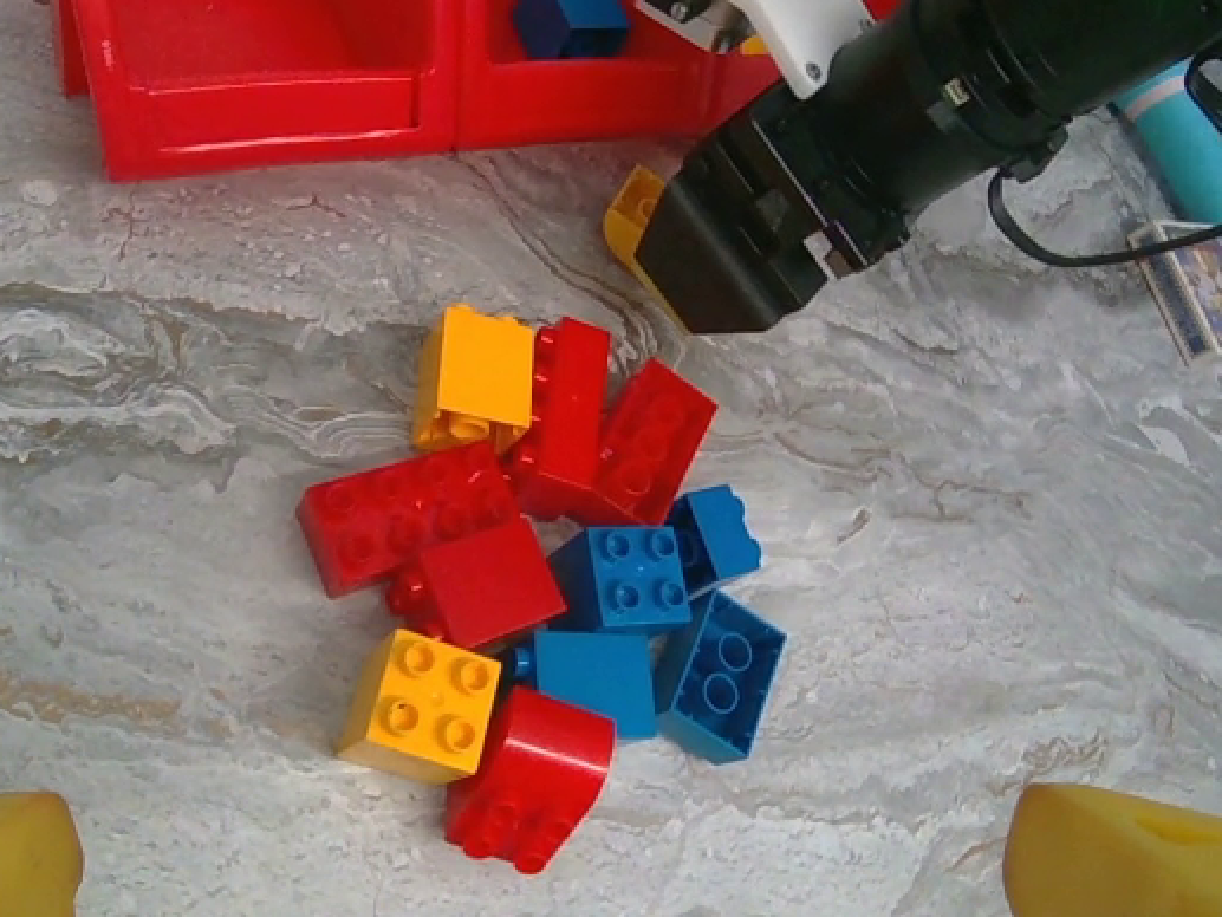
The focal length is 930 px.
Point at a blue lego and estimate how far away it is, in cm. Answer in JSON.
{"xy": [568, 12], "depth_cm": 37.7}
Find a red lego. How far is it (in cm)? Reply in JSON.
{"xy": [547, 757], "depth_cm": 25.1}
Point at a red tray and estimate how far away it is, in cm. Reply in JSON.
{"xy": [225, 43], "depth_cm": 34.6}
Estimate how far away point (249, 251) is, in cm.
32.1
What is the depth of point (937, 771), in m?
0.353
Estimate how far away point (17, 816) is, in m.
0.084
